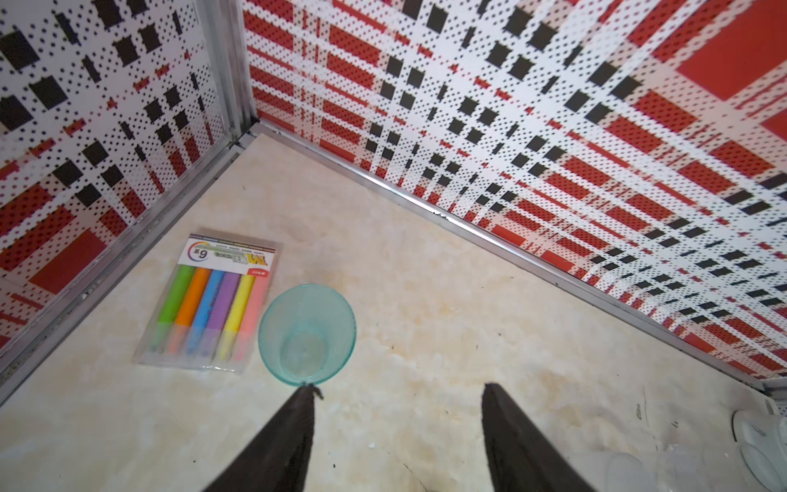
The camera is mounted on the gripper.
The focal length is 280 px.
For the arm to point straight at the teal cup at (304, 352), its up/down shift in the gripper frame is 17.1 centimeters down.
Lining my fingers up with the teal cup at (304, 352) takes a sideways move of 11.1 centimeters left.
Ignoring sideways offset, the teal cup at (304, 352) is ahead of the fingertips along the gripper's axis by 17.8 centimeters.
